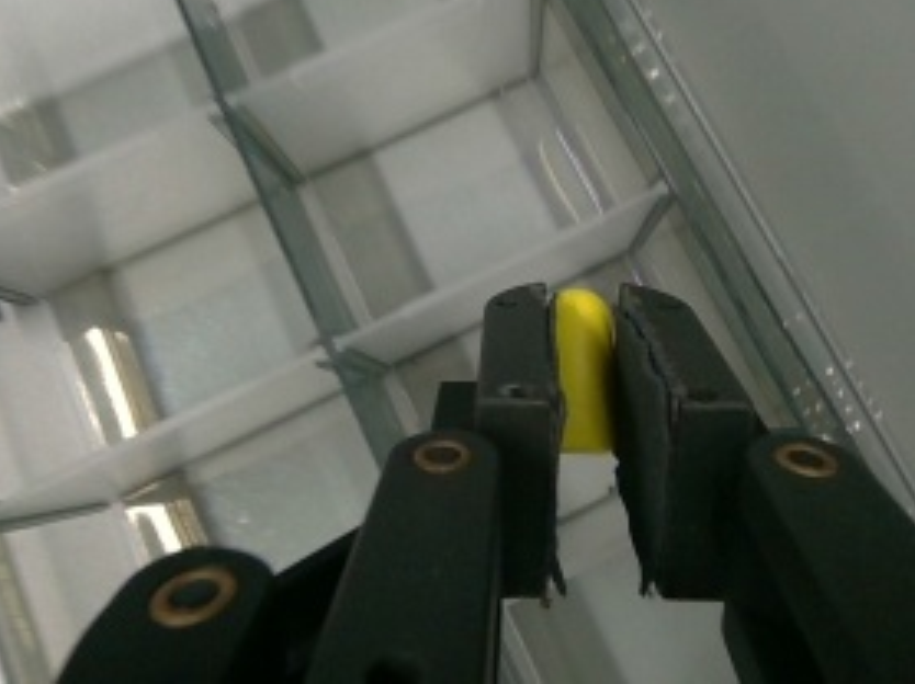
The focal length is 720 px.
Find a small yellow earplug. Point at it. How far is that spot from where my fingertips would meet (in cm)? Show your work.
Where the fingertips would meet: at (565, 330), depth ≈ 11.2 cm
Small yellow earplug: at (580, 310), depth ≈ 9.2 cm
Forward = object depth − fingertip depth = 9.2 − 11.2 = -2.0 cm
Right of the fingertips ≈ 0.0 cm
Down from the fingertips ≈ -0.4 cm
Distance = √(forward² + right² + down²) = √((-2.0)² + 0.0² + (-0.4)²) = 2.0 cm
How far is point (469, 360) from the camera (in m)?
0.157
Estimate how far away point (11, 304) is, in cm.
16.2
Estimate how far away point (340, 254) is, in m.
0.162
